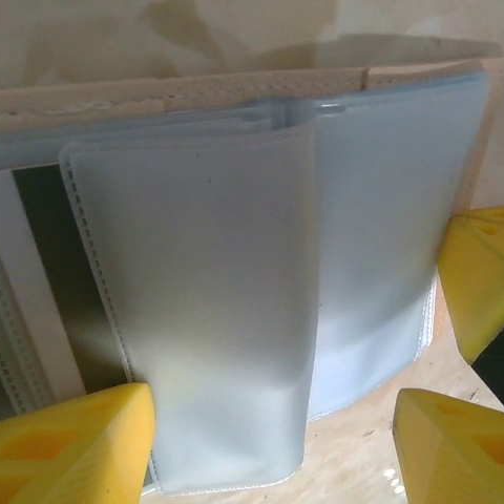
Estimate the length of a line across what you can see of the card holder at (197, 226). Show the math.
Actual size ≈ 4.7 cm
Edge pixels: (111, 321), (316, 301)
Size in the image = √((316 - 111)² + (321 - 301)²) = 206 px
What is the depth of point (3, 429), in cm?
6.9
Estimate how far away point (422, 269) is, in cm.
12.9
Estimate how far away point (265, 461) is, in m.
0.117
